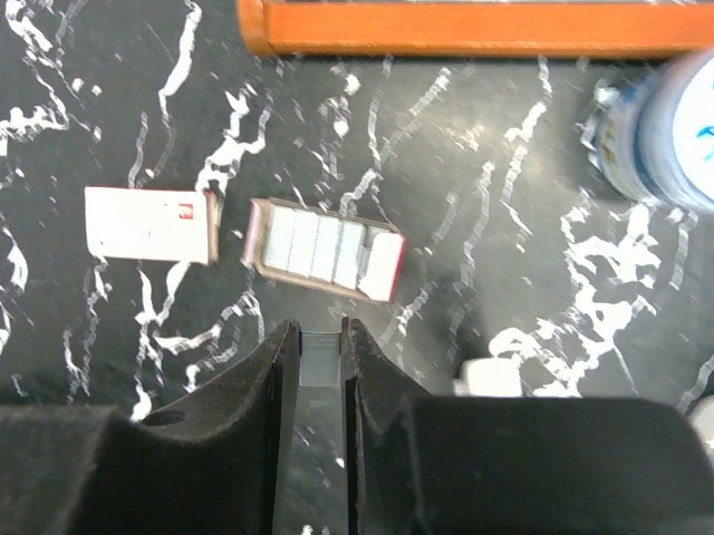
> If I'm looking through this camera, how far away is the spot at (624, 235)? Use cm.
25.1 centimetres.
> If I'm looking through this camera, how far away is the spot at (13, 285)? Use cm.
29.5 centimetres.
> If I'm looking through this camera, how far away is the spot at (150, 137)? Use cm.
26.7 centimetres.
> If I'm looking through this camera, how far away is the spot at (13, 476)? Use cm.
3.0 centimetres.
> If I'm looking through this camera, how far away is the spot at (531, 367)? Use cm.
27.0 centimetres.
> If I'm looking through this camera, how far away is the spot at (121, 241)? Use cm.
26.4 centimetres.
